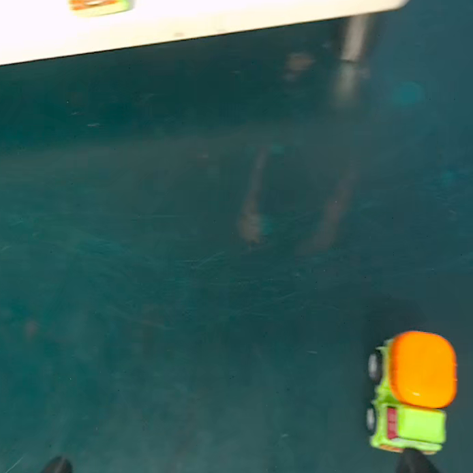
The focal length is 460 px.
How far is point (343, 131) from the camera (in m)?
0.276
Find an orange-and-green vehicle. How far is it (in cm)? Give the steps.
Location: (412, 364)
Opposite edges: (374, 391), (455, 393)
Size in pixels = sqrt((455 - 374)^2 + (393 - 391)^2) = 81 px
True size ≈ 3.5 cm
Distance from the camera = focal length * true size / size in pixels = 460 * 3.5 / 81 = 19.9 cm
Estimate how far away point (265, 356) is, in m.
0.240
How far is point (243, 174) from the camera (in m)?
0.274
